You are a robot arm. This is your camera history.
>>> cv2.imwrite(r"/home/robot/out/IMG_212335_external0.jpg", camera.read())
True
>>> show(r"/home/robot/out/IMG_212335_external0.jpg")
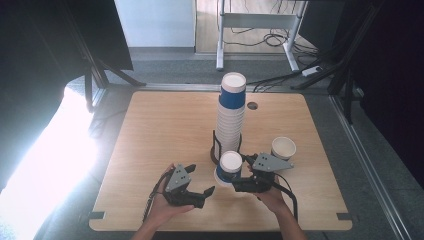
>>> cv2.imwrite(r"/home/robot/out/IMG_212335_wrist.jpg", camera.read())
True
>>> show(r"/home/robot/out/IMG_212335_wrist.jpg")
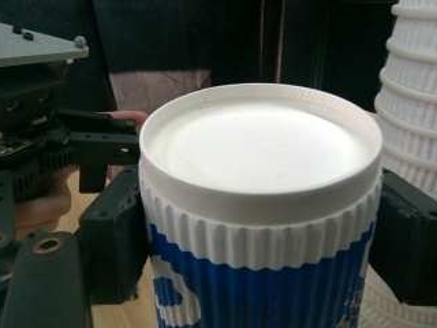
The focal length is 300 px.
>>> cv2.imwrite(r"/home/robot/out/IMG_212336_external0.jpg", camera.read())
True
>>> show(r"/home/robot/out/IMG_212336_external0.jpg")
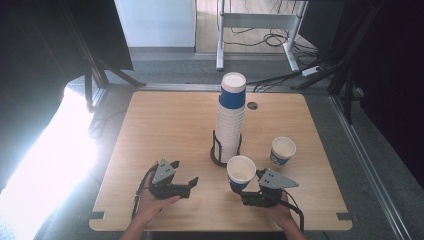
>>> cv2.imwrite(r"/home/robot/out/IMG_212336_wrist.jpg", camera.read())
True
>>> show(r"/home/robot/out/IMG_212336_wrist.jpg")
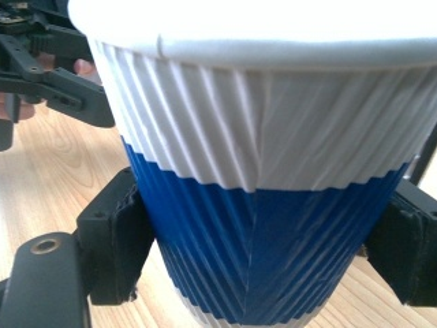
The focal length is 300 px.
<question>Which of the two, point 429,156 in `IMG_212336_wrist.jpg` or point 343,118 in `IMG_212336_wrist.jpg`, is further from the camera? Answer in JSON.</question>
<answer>{"result": "point 429,156 in `IMG_212336_wrist.jpg`"}</answer>
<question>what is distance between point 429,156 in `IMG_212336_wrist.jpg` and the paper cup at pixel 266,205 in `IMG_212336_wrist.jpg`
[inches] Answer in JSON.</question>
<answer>{"result_in": 5.9}</answer>
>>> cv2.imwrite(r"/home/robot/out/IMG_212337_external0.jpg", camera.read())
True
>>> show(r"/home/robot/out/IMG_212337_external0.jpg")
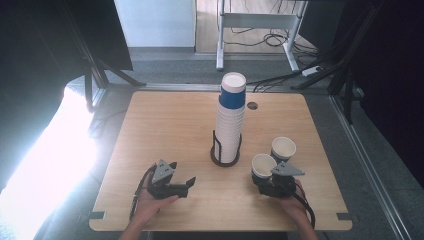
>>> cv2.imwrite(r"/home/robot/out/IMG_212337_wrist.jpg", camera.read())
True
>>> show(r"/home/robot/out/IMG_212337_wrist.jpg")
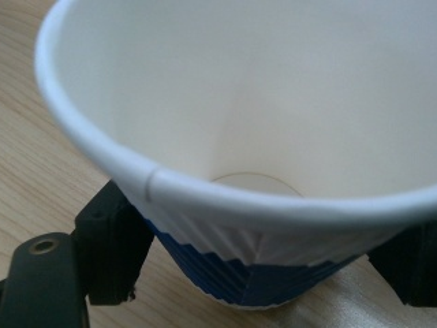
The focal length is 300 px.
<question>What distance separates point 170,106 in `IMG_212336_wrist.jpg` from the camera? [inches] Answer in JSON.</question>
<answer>{"result_in": 1.8}</answer>
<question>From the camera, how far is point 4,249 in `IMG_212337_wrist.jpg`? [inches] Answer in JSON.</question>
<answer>{"result_in": 4.8}</answer>
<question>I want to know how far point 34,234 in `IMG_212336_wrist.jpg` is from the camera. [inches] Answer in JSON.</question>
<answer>{"result_in": 8.9}</answer>
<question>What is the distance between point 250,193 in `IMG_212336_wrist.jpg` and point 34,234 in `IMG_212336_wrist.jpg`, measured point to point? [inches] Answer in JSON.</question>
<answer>{"result_in": 9.1}</answer>
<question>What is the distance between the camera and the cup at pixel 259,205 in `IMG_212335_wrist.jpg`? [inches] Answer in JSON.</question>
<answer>{"result_in": 2.2}</answer>
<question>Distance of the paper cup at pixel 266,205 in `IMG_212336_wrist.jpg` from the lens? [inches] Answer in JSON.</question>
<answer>{"result_in": 2.1}</answer>
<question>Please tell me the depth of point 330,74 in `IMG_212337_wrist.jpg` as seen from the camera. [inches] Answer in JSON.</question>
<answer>{"result_in": 2.9}</answer>
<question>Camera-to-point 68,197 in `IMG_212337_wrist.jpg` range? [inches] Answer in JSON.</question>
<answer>{"result_in": 5.4}</answer>
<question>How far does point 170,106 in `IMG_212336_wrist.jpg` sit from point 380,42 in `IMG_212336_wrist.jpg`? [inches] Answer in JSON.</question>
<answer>{"result_in": 1.2}</answer>
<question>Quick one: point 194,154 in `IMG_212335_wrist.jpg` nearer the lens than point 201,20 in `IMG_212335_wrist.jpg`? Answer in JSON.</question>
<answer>{"result": true}</answer>
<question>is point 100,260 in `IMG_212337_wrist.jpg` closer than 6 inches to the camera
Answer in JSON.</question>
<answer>{"result": true}</answer>
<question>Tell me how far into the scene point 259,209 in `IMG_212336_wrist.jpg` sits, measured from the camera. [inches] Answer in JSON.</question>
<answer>{"result_in": 2.1}</answer>
